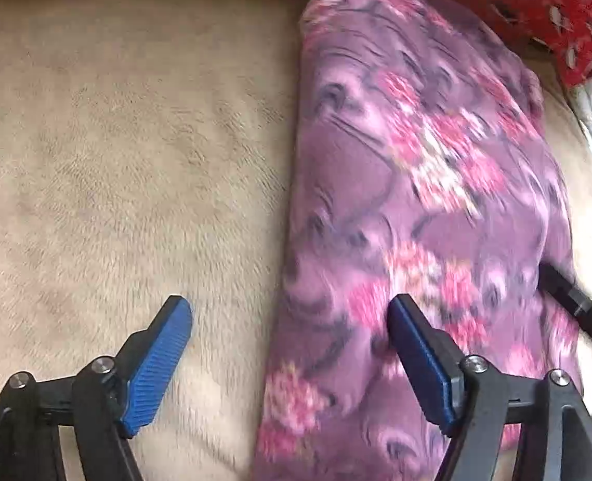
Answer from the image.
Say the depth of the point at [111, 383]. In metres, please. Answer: 0.065 metres.
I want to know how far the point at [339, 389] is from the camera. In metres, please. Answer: 0.094 metres.
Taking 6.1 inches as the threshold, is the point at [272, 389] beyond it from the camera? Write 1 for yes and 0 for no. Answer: 0
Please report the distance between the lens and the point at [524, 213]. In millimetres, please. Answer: 138 millimetres.
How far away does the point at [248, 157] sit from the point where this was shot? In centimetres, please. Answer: 13.5 centimetres.
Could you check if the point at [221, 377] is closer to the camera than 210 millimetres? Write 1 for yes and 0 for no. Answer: 1
